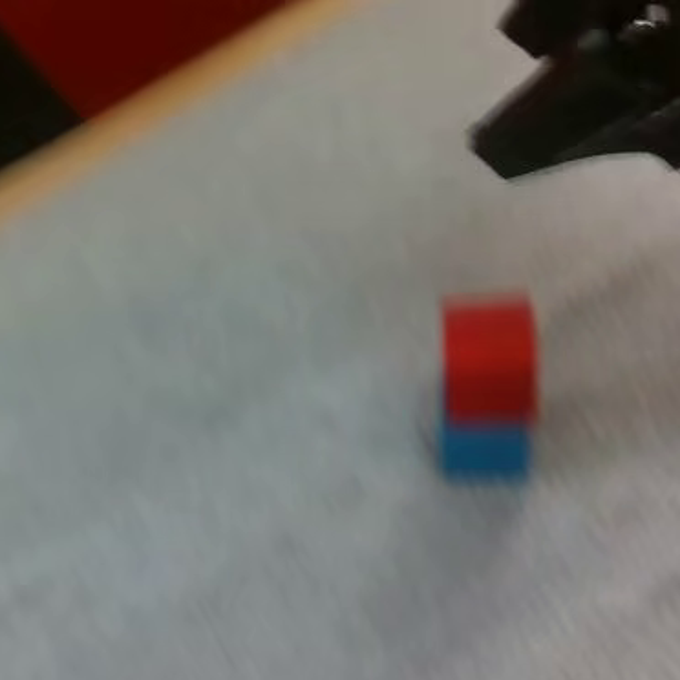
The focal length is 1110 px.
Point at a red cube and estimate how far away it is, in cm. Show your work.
Pixel: (488, 359)
Edges: (491, 297), (491, 423)
Apparent size = 423 - 297 = 126 px
Actual size ≈ 5.8 cm
Distance = focal length · actual size / apparent size = 1110 · 5.8 / 126 = 51.1 cm
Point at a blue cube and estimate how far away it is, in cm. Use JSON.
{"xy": [487, 448], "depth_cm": 51.7}
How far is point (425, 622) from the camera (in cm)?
49.7
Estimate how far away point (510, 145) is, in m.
0.380
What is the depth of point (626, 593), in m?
0.486
